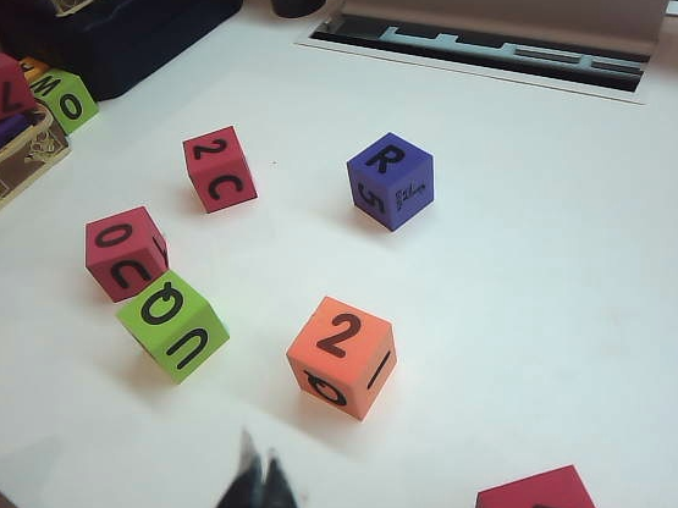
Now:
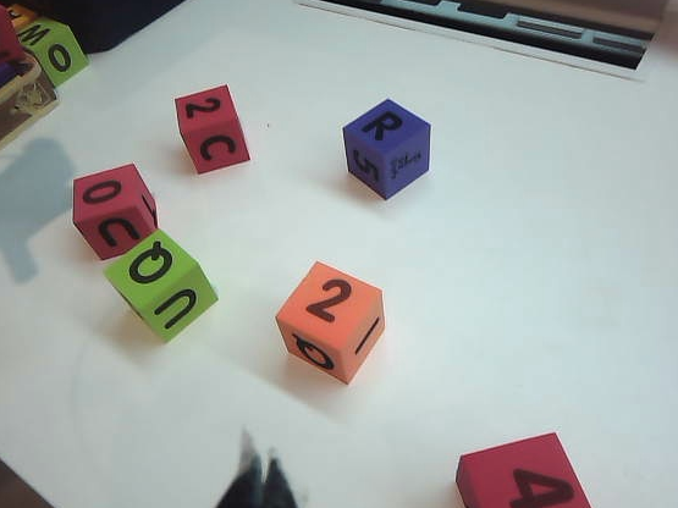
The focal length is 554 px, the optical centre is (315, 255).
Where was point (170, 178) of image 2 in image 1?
[179, 218]
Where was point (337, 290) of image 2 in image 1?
[347, 324]
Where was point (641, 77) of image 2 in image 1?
[641, 100]
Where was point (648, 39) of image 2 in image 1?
[644, 62]
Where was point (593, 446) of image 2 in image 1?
[613, 476]
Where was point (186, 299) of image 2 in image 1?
[197, 339]
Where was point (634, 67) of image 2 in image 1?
[633, 90]
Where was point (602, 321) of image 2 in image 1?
[617, 347]
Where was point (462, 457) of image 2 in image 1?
[480, 493]
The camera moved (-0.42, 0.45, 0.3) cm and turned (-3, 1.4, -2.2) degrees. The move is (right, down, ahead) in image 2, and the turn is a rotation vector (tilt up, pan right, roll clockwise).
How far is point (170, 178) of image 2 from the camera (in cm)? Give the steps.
In image 1: (179, 218)
Lens distortion: small
Without the rotation = (179, 218) rotated by (3, -1.4, 2.2) degrees = (166, 183)
Disparity in y = 183 - 178 = 5 px, too small to triangulate
Depth by eye ~ 52.1 cm
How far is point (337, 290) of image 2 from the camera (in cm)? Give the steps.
In image 1: (347, 324)
Lens distortion: small
Without the rotation = (347, 324) rotated by (3, -1.4, 2.2) degrees = (331, 296)
Disparity in x = 331 - 337 = -6 px, too small to triangulate
Depth by eye ~ 36.0 cm
